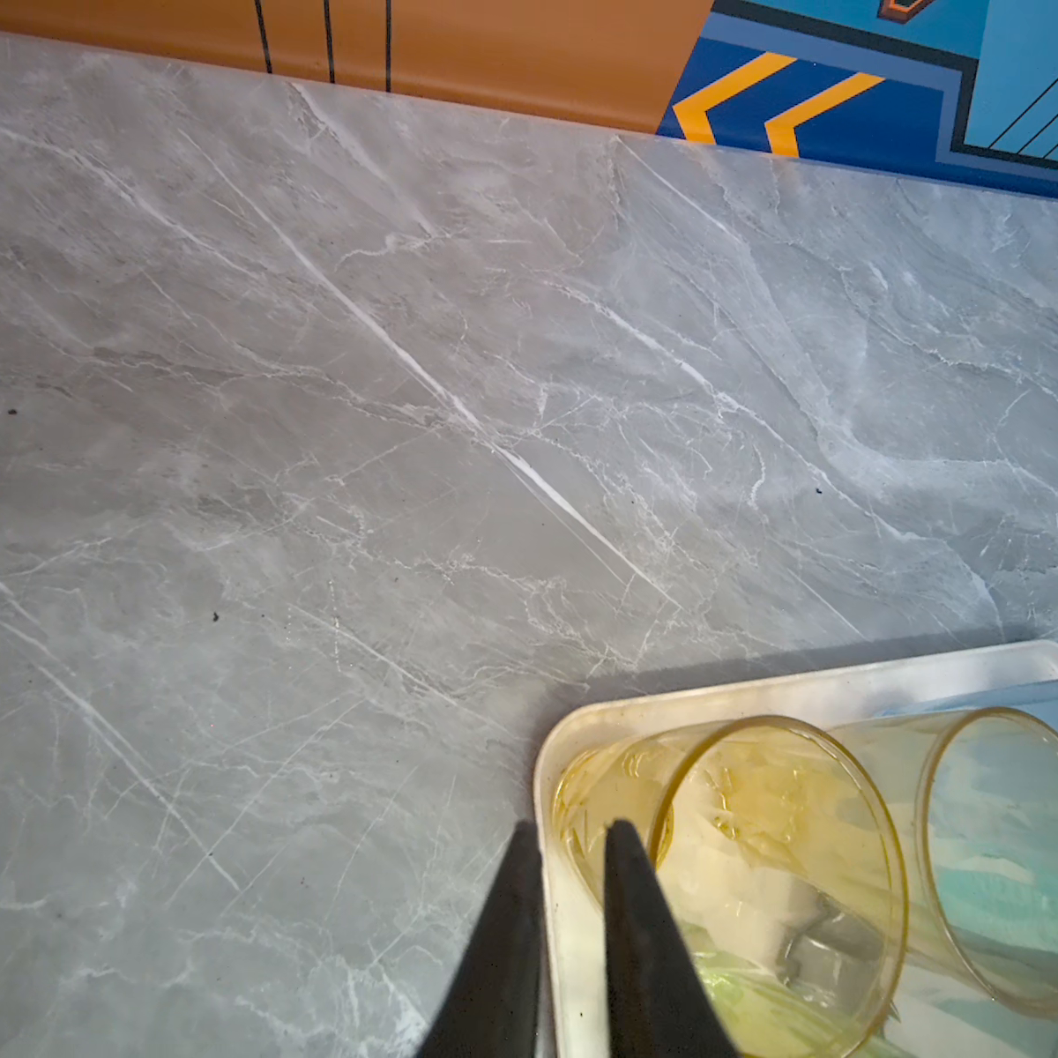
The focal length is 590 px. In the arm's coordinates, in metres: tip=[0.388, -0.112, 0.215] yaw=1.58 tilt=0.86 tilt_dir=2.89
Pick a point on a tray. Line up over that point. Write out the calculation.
Tray: pixel (835, 696)
Spot straight below the gripper: (444, 790)
Gap right in the image ≈ 0.220 m
Gap up in the image ≈ 0.042 m
Image right, in the arm's axes = (cos(yaw), sin(yaw)) = (cos(1.58), sin(1.58)) = (-0.009, 1.000)
Image up, in the arm's axes = (-sin(yaw), cos(yaw)) = (-1.000, -0.009)
Move = gap right × image right + gap up × image up = 0.220 × (-0.009, 1.000) + 0.042 × (-1.000, -0.009) = (-0.044, 0.220) m
Goal = tip + move = (0.388, -0.112) + (-0.044, 0.220) = (0.344, 0.108) m
Distance to move = √((-0.044)² + 0.220²) = 0.224 m
Lined up before moving (within 0.02 m)? 0.224 ≥ 0.02, so no
